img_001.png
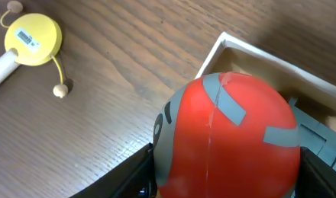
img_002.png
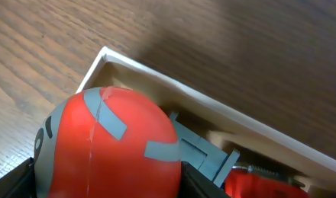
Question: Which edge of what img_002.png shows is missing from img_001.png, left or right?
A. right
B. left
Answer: A

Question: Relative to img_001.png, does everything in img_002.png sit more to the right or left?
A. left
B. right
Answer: A

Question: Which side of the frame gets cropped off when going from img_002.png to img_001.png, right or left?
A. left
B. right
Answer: B

